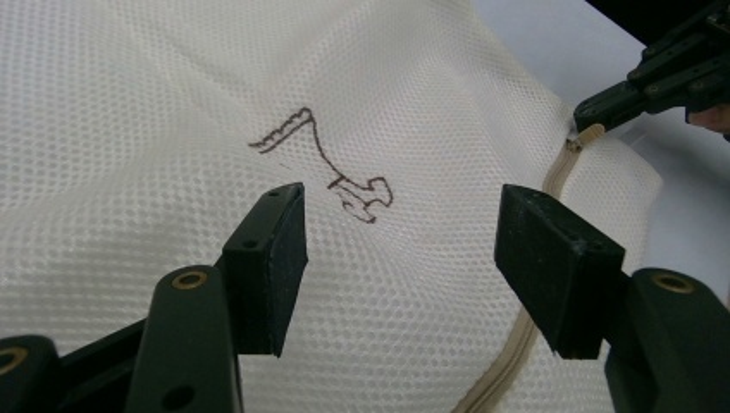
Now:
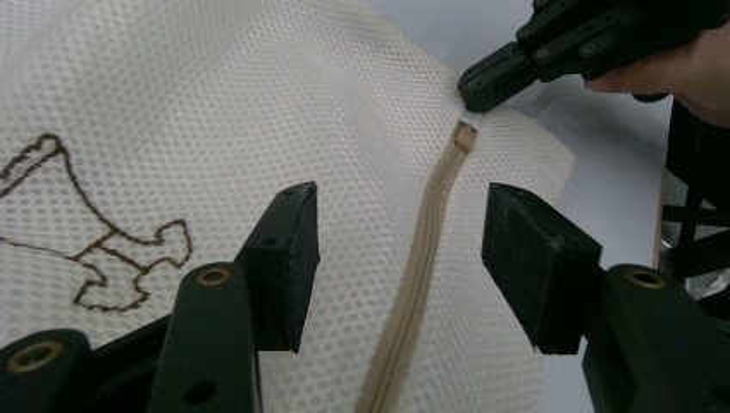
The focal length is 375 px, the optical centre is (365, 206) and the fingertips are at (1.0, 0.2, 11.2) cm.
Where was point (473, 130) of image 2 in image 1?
[578, 147]
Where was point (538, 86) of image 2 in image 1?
[641, 118]
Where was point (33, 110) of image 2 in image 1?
[298, 91]
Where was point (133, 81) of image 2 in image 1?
[351, 80]
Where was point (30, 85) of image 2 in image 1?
[296, 75]
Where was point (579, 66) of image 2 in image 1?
[686, 100]
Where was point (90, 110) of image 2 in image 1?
[326, 96]
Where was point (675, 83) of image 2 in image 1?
out of view
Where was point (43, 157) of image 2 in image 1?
[301, 122]
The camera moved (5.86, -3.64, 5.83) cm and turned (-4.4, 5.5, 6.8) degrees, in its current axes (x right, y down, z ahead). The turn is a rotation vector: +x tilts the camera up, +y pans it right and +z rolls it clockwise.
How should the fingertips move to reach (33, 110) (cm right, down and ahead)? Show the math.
Same point in image 1: (298, 91)
Lens distortion: small
Corrected for the turn = (298, 91) rotated by (4.4, -5.5, -6.8) degrees = (242, 67)
Shift in x = 242 - 33 = 209 px
Pixels from centre = 242 - 365 = -123 px
Depth = (focal length * move right - pixels from centre * move ahead) / shift = (375 * 5.86 - (-123) * 5.83) / 209 = (2197.5 - (-717.09)) / 209 = 2914.59 / 209 = 13.9 cm
Right of the camera = (x - centre x) * depth / focal length = (33 - 365) * 13.9 / 375 = -12.3 cm
Down from the camera = (y - centre y) * depth / focal length = (110 - 206) * 13.9 / 375 = -3.6 cm
Offset = (right, down, depth) - fingertips = (-12.3, -3.6, 13.9) - (1.0, 0.2, 11.2) = (-13.3, -3.8, 2.7) cm
Would the fingertips close on that exact spot? no
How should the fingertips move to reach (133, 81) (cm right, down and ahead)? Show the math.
Same point in image 1: (351, 80)
Lens distortion: small
Corrected for the turn = (351, 80) rotated by (4.4, -5.5, -6.8) degrees = (297, 50)
Shift in x = 297 - 133 = 164 px
Pixels from centre = 297 - 365 = -68 px
Depth = (focal length * move right - pixels from centre * move ahead) / shift = (375 * 5.86 - (-68) * 5.83) / 164 = (2197.5 - (-396.44)) / 164 = 2593.94 / 164 = 15.8 cm
Right of the camera = (x - centre x) * depth / focal length = (133 - 365) * 15.8 / 375 = -9.8 cm
Down from the camera = (y - centre y) * depth / focal length = (81 - 206) * 15.8 / 375 = -5.3 cm
Offset = (right, down, depth) - fingertips = (-9.8, -5.3, 15.8) - (1.0, 0.2, 11.2) = (-10.8, -5.5, 4.6) cm
Would the fingertips close on that exact spot? no
